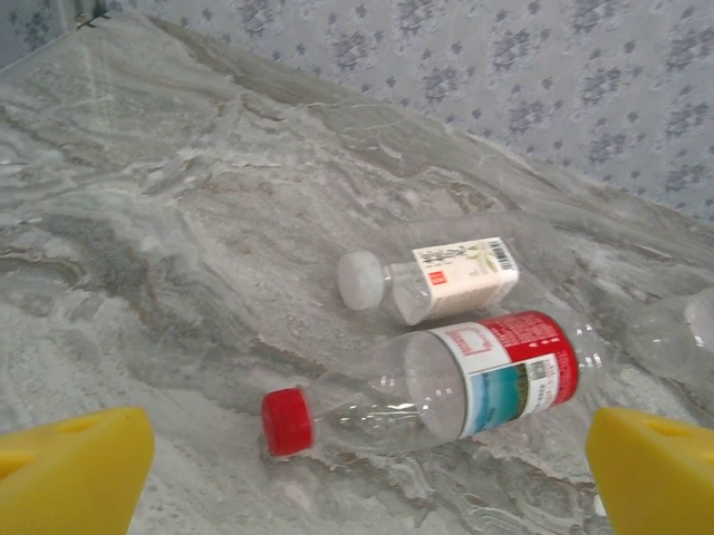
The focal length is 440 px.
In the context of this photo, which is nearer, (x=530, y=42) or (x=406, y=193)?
(x=406, y=193)

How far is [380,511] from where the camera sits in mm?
238

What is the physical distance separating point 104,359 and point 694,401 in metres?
0.443

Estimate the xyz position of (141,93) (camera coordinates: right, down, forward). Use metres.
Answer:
(-0.209, -0.165, 0.409)

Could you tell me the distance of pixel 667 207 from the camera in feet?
1.889

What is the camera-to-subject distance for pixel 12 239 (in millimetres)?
277

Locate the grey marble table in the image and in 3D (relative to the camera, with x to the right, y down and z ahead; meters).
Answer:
[169, 223], at (-0.142, -0.033, 0.321)

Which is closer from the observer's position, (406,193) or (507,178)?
(406,193)

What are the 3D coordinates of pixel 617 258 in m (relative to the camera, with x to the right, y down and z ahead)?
(0.273, -0.011, 0.464)

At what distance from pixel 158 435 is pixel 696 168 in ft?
2.199

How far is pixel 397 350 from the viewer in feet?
0.833

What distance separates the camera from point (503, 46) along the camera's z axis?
1.610 feet

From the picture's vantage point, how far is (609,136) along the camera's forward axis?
548 mm

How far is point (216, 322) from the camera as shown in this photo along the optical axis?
0.924 feet

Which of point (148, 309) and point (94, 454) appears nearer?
point (94, 454)

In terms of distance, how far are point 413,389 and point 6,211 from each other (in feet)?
0.948

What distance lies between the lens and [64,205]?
0.997 feet

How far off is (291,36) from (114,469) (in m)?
0.539

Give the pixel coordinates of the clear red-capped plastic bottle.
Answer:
(446, 385)
